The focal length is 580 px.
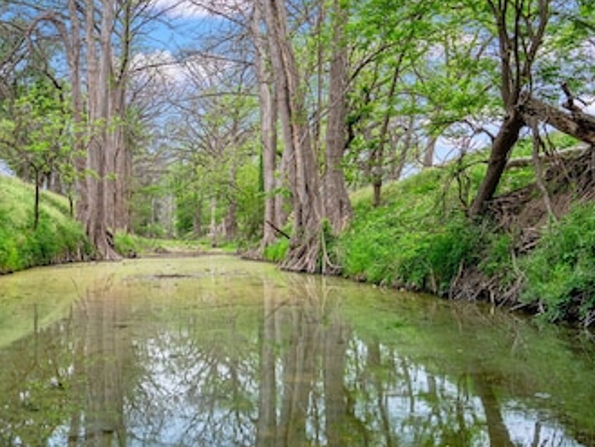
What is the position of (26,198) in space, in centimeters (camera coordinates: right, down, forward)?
(-627, -59, 1253)

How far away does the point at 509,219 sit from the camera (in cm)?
690

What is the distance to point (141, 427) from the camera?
2.08 m

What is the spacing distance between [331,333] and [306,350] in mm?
633

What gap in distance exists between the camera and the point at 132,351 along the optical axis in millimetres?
3361

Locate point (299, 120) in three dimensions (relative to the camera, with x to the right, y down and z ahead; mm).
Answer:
(-21, -1977, 11361)

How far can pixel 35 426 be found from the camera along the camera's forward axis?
1995mm

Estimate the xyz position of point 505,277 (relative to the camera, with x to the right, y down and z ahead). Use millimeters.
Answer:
(2004, 545, 6241)

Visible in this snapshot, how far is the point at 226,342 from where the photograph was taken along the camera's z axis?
3.77m

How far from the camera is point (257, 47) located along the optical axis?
16136 millimetres

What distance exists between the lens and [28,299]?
5712 mm

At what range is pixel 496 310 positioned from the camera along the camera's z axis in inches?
230

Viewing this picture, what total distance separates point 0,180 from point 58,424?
1233 cm

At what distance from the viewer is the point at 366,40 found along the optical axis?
933cm

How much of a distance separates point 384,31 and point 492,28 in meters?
1.75

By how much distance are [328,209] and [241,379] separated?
8.33m

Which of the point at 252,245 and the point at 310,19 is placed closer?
the point at 310,19

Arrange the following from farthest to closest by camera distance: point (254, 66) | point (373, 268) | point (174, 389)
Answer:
point (254, 66)
point (373, 268)
point (174, 389)

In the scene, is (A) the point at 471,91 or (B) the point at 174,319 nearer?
(B) the point at 174,319

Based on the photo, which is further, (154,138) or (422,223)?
(154,138)

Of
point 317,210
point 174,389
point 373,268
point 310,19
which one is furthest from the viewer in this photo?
point 310,19

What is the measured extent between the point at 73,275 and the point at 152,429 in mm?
7520

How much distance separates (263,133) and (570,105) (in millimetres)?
12269
